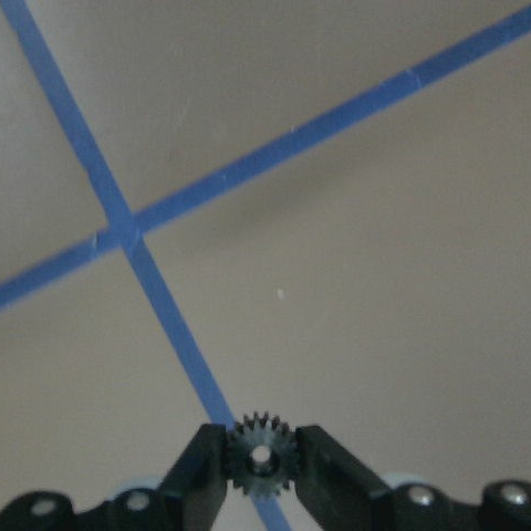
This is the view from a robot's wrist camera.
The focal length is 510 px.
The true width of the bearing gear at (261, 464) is 18 mm.
